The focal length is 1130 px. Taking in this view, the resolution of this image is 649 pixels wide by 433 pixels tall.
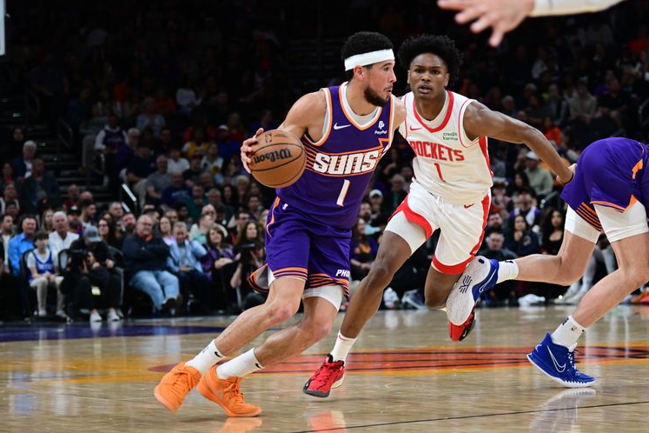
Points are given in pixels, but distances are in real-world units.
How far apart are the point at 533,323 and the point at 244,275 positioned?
4183 mm

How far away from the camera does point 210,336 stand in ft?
35.6

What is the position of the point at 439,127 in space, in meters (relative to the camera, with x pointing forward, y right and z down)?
(6.75, 0.68, -0.53)

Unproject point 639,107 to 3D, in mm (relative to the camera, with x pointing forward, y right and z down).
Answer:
(18851, 5249, -1820)

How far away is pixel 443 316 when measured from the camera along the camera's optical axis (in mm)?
13382

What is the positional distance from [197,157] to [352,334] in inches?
453

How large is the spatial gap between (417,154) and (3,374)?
3145 millimetres

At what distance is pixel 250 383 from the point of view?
6.97 meters

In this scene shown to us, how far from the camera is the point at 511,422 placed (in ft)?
17.0

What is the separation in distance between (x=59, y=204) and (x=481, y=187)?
9.87m

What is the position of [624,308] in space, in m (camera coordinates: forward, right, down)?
(14.37, 3.81, 1.17)

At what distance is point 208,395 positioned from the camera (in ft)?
18.6

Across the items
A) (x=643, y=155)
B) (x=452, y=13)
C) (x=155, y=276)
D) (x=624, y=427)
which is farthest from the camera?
(x=452, y=13)

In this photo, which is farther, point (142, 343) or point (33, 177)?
point (33, 177)

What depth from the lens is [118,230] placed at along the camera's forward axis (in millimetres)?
14416

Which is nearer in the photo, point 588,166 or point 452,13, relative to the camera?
point 588,166

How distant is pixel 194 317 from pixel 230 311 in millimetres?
655

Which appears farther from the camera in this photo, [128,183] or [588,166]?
[128,183]

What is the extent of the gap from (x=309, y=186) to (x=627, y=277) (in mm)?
2041

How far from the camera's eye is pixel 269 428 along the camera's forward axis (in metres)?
5.18

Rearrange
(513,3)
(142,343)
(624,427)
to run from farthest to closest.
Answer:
(142,343)
(624,427)
(513,3)

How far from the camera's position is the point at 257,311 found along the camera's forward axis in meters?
5.67

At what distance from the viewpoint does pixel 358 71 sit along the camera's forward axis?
606cm
